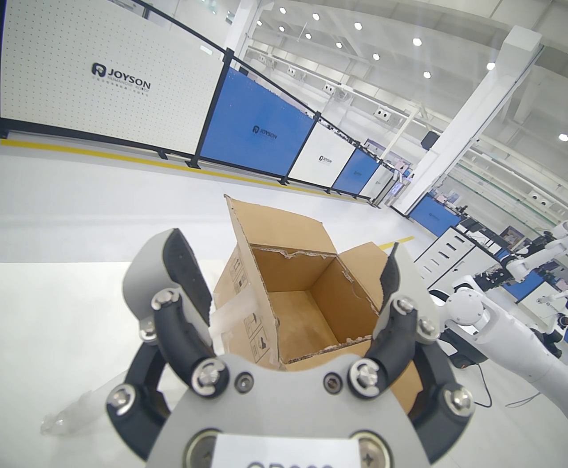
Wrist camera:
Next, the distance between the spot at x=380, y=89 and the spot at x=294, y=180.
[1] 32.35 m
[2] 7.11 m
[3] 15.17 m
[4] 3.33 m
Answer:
2
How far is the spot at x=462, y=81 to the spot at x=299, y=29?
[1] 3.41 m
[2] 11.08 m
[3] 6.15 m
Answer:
3
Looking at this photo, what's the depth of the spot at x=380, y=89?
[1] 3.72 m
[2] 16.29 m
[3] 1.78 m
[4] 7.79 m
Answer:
4
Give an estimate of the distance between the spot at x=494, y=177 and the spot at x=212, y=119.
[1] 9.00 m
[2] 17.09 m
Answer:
1
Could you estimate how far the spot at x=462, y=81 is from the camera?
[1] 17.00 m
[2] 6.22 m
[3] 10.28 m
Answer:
2
